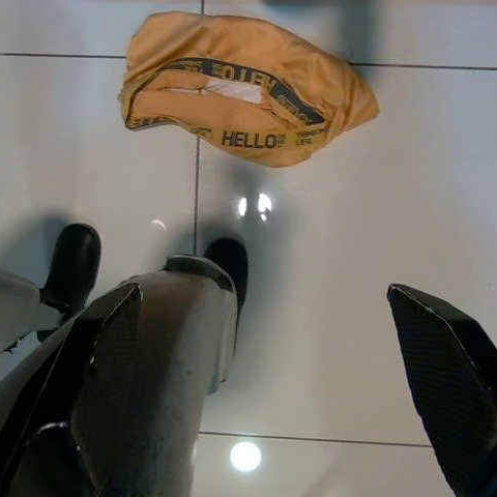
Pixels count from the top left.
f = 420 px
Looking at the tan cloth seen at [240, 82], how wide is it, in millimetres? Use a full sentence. The true width of the tan cloth seen at [240, 82] is 185mm.
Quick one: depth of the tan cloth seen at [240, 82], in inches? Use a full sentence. The estimated depth of the tan cloth seen at [240, 82] from the camera is 23.0in.
